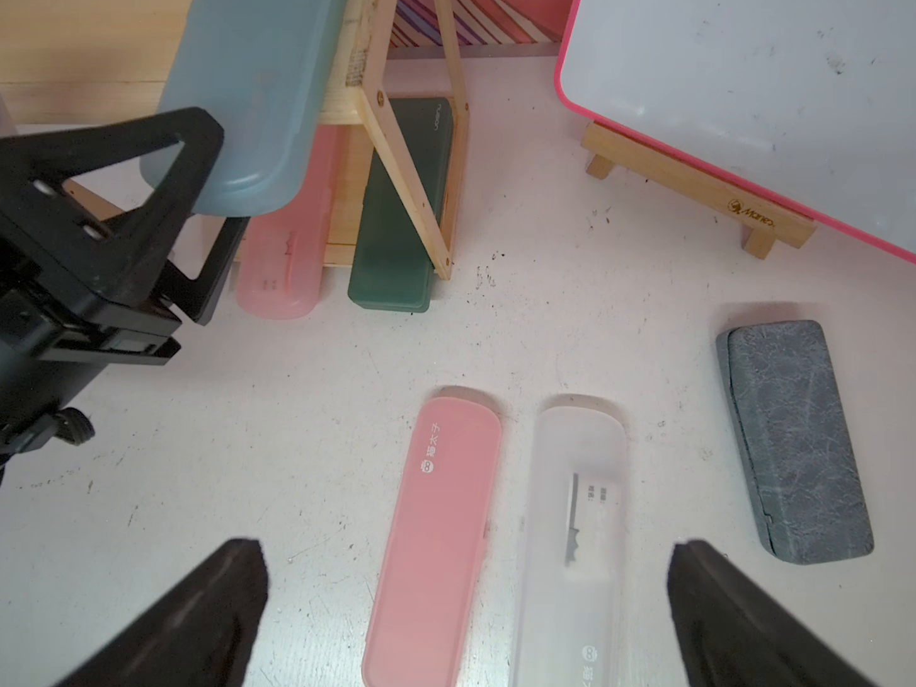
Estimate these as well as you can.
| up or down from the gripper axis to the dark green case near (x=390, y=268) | down |
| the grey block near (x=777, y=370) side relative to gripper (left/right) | right |
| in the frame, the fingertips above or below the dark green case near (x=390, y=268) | below |
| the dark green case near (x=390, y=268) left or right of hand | left |
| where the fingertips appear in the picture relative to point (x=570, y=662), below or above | above |
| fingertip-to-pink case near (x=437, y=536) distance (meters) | 0.269 |
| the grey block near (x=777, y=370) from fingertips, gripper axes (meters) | 0.230 right, 0.085 down, 0.213 forward |
